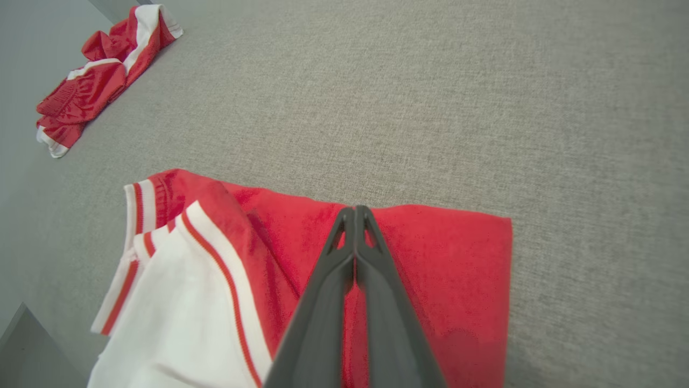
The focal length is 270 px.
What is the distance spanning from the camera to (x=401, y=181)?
0.153m

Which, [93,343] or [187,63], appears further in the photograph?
[187,63]

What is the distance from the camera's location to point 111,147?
0.946 ft

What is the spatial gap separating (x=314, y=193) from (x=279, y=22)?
223 mm

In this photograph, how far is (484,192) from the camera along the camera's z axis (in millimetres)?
137

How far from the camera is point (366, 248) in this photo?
0.083 m

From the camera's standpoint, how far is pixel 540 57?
6.32 inches

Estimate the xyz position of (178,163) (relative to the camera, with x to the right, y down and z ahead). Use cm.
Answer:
(-14.4, -2.6, 23.1)

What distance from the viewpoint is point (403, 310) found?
0.063m

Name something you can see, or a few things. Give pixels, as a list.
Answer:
- garment (446,259)

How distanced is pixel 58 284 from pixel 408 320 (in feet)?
1.146

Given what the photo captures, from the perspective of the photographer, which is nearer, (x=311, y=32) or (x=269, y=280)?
(x=269, y=280)

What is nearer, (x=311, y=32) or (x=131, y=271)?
(x=131, y=271)

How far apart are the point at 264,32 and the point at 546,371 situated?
13.70 inches

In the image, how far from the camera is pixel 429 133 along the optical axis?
0.160 metres

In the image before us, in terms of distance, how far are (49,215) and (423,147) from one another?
0.415 meters

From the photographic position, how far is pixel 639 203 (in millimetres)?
113

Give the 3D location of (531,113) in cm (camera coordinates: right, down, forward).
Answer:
(10.6, -4.4, 14.6)
